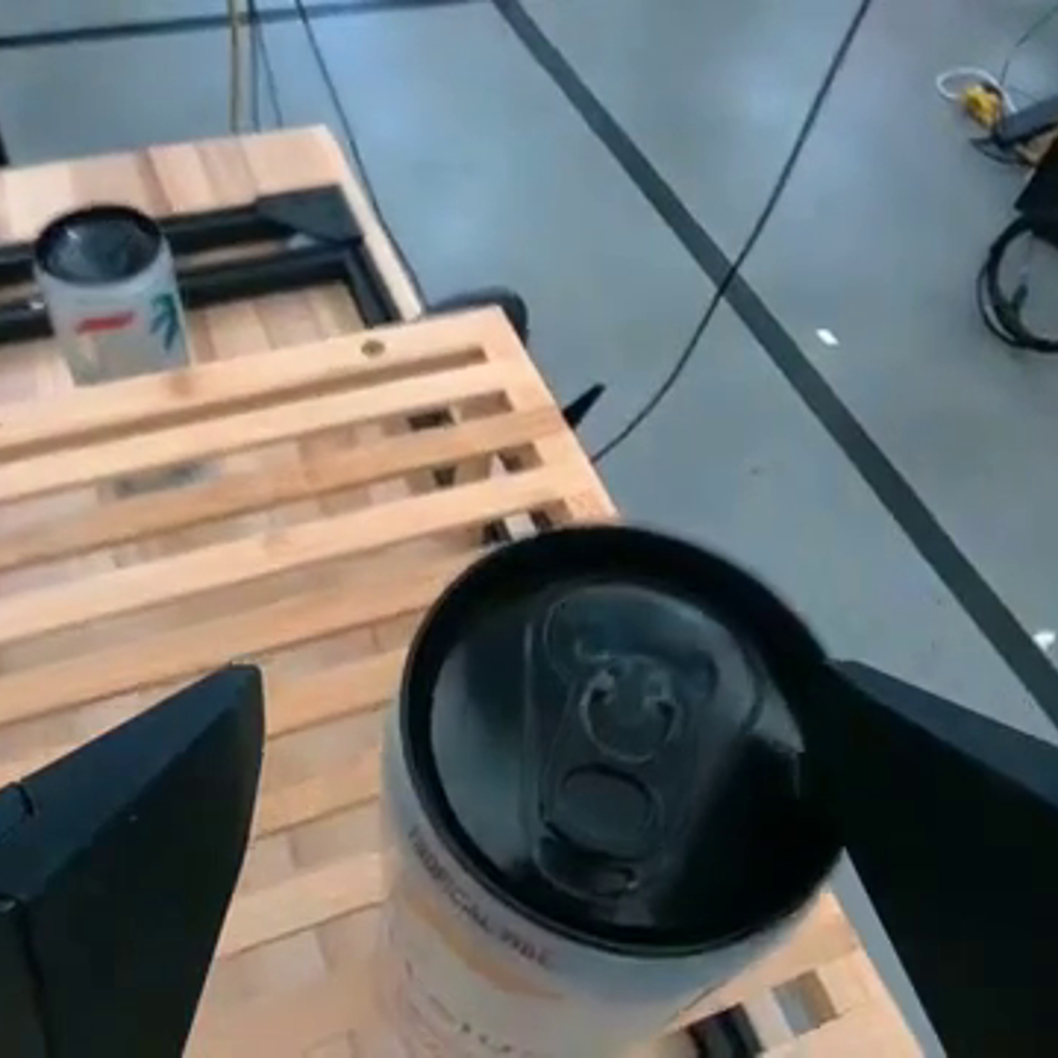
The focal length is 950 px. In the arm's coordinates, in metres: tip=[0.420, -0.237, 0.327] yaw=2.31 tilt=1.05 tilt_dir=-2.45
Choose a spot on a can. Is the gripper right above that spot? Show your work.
Can: pixel (615, 841)
Where the gripper would land: (547, 705)
Gap right in the picture ≈ 0.007 m
Gap up in the picture ≈ -0.016 m
Picture right, in the arm's axes = (cos(yaw), sin(yaw)) = (cos(2.31), sin(2.31)) = (-0.674, 0.739)
Picture up, in the arm's axes = (-sin(yaw), cos(yaw)) = (-0.739, -0.674)
Move = gap right × picture right + gap up × picture up = 0.007 × (-0.674, 0.739) + (-0.016) × (-0.739, -0.674) = (0.007, 0.016) m
Goal = tip + move = (0.420, -0.237) + (0.007, 0.016) = (0.427, -0.221) m
Distance to move = √(0.007² + 0.016²) = 0.017 m
Lined up (within 0.02 m)? 0.017 < 0.02, so yes
